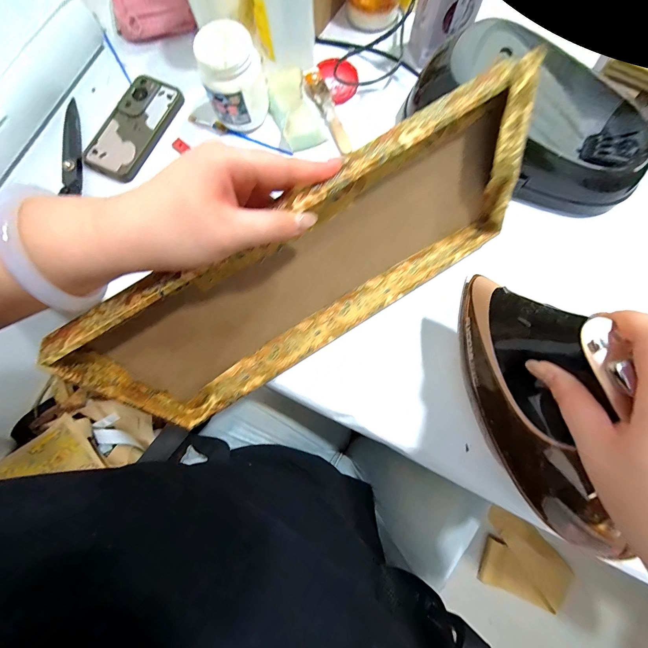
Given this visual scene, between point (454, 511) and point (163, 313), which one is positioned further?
point (454, 511)

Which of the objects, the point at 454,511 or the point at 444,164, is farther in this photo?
the point at 454,511

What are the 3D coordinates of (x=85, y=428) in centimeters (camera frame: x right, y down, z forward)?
(-53.9, 23.5, 67.4)

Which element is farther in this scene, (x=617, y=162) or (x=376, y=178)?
(x=617, y=162)

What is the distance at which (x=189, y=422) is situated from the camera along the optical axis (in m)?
0.342

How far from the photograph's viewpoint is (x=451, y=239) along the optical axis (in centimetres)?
36.5

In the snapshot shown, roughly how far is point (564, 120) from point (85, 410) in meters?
1.017

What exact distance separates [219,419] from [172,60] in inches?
22.57

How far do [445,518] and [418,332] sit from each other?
287mm

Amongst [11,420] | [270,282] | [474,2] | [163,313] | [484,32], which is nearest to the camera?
[163,313]

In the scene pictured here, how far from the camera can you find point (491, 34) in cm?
33.3

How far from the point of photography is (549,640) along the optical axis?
34.32 inches

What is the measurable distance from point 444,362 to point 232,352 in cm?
24.7

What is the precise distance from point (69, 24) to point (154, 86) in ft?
0.411

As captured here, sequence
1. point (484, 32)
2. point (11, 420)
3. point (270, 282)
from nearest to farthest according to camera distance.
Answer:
point (270, 282) → point (484, 32) → point (11, 420)

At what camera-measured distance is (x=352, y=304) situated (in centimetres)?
35.0

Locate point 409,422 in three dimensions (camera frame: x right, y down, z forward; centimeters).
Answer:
(10.1, 11.7, 35.3)

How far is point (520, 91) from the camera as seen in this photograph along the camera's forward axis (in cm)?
23.6

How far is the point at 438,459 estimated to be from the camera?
0.353 meters

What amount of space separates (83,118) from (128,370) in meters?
0.439

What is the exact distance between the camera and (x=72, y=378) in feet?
0.758

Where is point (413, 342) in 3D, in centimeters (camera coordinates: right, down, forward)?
(11.2, 2.3, 37.1)

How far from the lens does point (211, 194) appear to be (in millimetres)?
188
